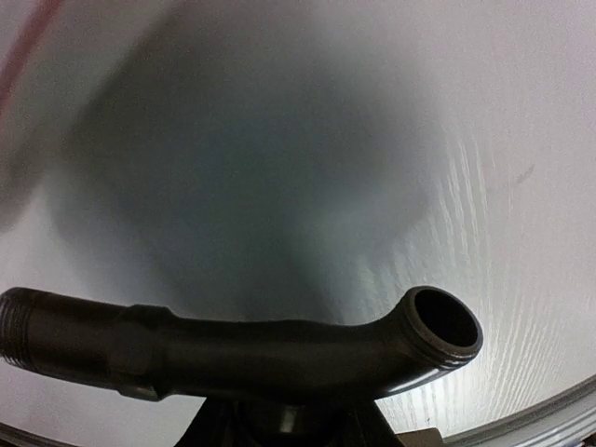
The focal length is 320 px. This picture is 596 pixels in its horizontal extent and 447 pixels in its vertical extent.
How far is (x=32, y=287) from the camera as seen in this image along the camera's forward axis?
9.9cm

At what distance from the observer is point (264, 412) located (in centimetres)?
6.0

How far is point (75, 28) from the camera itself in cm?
5.6

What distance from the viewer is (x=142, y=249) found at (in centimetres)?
8.6

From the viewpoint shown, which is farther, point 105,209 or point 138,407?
point 138,407

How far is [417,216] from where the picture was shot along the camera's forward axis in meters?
0.077

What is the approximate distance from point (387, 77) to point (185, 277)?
0.075m

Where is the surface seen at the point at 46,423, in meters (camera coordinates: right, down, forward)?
(-0.220, 0.178, 0.188)

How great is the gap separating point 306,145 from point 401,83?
0.083ft

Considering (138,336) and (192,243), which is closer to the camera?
(138,336)

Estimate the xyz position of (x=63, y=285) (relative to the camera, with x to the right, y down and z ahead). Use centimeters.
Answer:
(-8.4, 2.3, 9.6)

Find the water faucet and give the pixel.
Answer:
(261, 358)

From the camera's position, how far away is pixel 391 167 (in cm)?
7.1

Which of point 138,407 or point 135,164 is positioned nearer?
point 135,164

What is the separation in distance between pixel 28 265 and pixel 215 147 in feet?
0.304

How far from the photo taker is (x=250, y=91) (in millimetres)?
65

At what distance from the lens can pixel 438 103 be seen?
0.207ft

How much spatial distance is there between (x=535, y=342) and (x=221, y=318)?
0.126m
